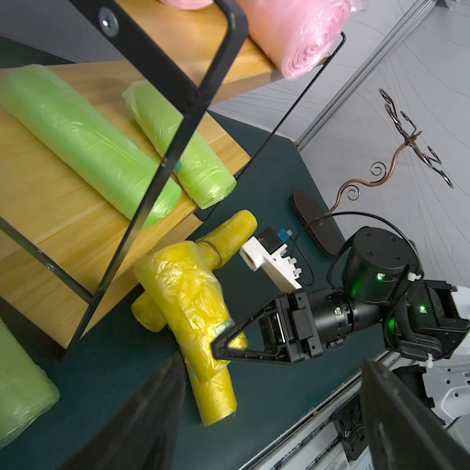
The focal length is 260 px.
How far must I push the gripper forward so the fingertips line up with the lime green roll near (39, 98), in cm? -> The lime green roll near (39, 98): 15.7 centimeters.
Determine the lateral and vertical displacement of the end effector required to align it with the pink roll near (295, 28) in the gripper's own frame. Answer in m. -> The in-plane displacement from the gripper axis to the pink roll near (295, 28) amounts to 0.011 meters right and 0.111 meters up.
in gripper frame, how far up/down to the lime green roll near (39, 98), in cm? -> The up/down offset of the lime green roll near (39, 98) from the tool axis, in gripper coordinates, is 7.9 centimeters up.
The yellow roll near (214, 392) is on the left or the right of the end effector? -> Confirmed: left.
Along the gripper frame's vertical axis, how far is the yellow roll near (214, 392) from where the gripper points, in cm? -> The TCP, moving up or down in gripper coordinates to center on the yellow roll near (214, 392), needs to go 22.9 centimeters down.
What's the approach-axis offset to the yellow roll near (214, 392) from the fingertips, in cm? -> 14.1 centimeters or so.
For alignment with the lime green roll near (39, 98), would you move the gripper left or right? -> Left, judging by the image.
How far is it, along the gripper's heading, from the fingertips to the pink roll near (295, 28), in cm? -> 9.6 centimeters in the pointing direction.
